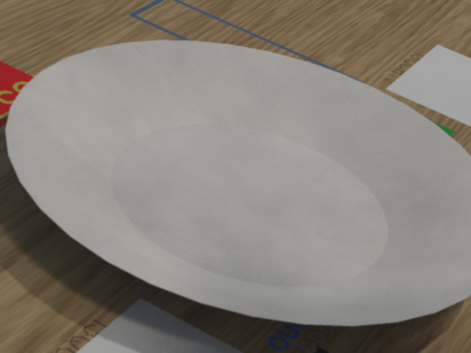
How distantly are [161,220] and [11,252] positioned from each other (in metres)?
0.06

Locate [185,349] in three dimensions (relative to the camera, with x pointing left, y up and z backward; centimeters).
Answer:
(1.6, -5.5, -40.9)

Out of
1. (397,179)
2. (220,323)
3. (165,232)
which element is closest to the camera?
(220,323)

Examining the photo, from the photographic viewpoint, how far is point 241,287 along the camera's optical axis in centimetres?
42.9

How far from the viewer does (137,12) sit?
609mm

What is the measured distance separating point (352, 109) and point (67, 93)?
0.12 m

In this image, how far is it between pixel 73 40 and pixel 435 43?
0.629 ft

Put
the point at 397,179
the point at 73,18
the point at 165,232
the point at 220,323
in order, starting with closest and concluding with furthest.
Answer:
the point at 220,323 < the point at 165,232 < the point at 397,179 < the point at 73,18

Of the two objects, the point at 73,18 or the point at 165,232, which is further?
the point at 73,18

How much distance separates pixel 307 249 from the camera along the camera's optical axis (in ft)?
1.52

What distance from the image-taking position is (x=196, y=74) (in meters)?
0.54

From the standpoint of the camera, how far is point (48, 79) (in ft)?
1.62

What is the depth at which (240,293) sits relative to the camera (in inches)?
16.54

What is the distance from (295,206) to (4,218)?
0.359ft

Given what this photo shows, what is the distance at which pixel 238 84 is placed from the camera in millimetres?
541

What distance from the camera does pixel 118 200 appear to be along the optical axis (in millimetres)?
464

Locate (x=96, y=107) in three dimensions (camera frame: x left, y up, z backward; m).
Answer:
(0.053, 0.027, -0.501)

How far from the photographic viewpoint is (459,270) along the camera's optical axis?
0.45 metres

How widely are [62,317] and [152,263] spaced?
34 millimetres

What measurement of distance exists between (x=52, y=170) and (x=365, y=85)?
15.7 centimetres

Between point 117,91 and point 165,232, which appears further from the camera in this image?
point 117,91

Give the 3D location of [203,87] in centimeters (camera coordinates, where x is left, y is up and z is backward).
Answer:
(1.3, 3.6, -53.5)
